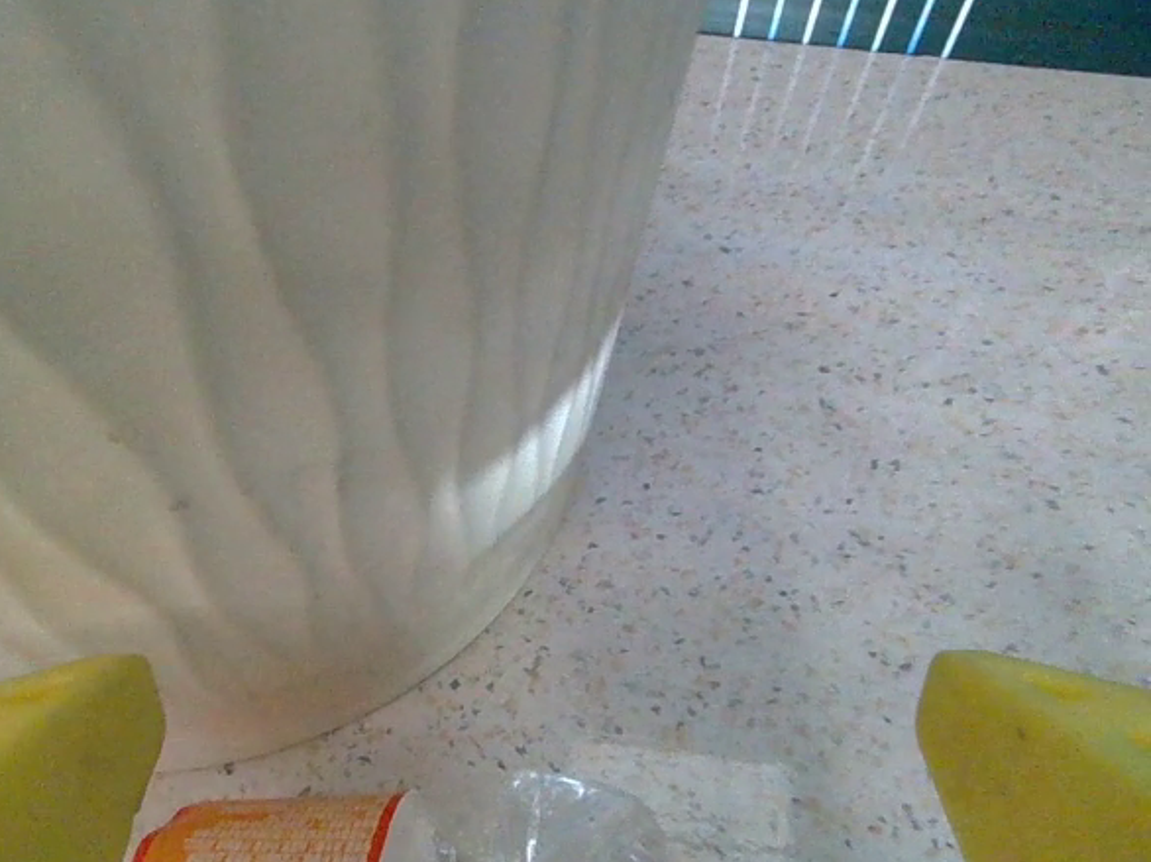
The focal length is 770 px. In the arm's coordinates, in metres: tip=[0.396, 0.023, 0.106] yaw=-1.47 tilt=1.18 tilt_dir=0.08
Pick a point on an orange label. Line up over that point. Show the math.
Orange label: at (293, 831)
Where the gripper would land: (515, 857)
Error right in the image ≈ -0.039 m
Error up in the image ≈ -0.005 m (as if seen from straight overhead; perspective puts the point's pixel above the landing spot)
Image right, in the arm's axes = (cos(yaw), sin(yaw)) = (cos(-1.47), sin(-1.47)) = (0.101, -0.995)
Image up, in the arm's axes = (-sin(yaw), cos(yaw)) = (0.995, 0.101)
Move = error right × image right + error up × image up = -0.039 × (0.101, -0.995) + (-0.005) × (0.995, 0.101) = (-0.009, 0.038) m
New position = tip + move = (0.396, 0.023) + (-0.009, 0.038) = (0.387, 0.061) m
Length of the move = √((-0.009)² + 0.038²) = 0.039 m
Lined up before the move (within 0.02 m)? 0.039 ≥ 0.02, so no
